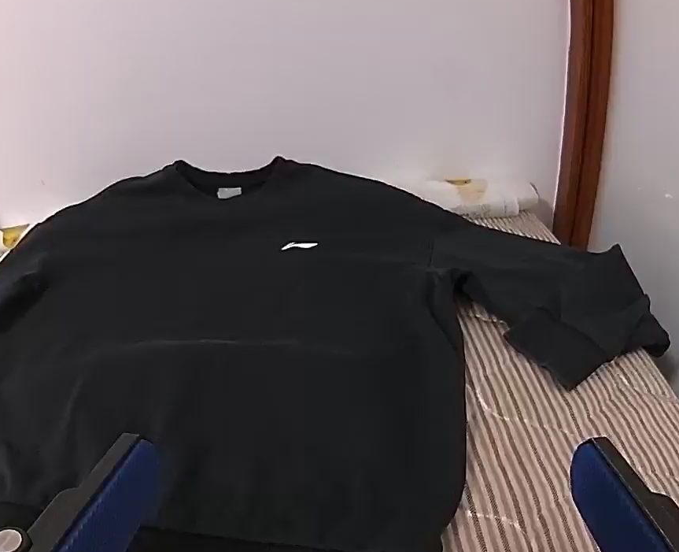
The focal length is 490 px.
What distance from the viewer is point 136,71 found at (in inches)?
24.31

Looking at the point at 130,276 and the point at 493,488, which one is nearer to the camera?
the point at 493,488

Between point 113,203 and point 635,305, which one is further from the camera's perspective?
point 113,203

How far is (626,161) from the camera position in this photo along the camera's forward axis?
0.589m

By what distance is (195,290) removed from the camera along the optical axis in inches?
21.46

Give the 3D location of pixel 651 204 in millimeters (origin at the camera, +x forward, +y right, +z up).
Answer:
(543, 409, 100)

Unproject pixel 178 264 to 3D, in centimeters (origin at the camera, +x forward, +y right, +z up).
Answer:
(59.6, -20.5, 1.6)

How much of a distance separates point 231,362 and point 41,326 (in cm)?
26.5

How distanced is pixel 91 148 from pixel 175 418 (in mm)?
496

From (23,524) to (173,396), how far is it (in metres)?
0.176

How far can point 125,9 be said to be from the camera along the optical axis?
1.863ft

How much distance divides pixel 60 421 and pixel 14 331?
19.3 cm

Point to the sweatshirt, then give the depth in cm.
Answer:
[212, 376], 41.6 cm

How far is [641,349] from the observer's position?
429mm

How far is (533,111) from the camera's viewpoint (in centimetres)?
68.3

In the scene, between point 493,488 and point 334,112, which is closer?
point 493,488

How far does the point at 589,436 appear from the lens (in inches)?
13.64

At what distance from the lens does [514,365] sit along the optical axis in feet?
1.397
